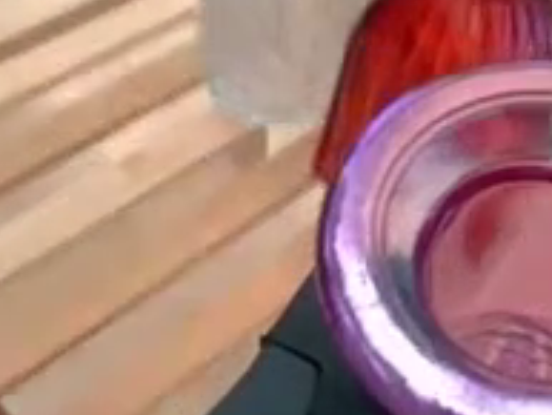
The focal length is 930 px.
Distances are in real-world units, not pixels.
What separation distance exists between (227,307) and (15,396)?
0.056m

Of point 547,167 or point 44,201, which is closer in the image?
point 547,167

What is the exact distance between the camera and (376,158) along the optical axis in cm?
7.9

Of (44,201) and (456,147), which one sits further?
(44,201)

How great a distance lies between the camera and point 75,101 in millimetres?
302

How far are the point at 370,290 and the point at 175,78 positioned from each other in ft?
0.801

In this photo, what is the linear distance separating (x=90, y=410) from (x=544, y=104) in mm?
188

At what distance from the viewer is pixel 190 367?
251mm

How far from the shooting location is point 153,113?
0.300 meters

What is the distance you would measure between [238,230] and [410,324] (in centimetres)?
20.5

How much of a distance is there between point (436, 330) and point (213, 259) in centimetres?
20.0

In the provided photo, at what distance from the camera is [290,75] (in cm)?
27.5

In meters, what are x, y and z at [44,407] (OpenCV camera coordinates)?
(-0.055, 0.048, 0.245)

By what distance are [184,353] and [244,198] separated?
0.051m

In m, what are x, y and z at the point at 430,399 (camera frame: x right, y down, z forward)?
(0.011, 0.014, 0.066)

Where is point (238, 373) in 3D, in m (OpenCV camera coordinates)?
(-0.008, 0.043, 0.251)

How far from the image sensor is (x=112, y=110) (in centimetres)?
30.1

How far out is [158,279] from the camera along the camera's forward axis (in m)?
0.265

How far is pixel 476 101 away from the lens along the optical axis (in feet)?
0.264

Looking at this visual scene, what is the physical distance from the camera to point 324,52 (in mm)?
266
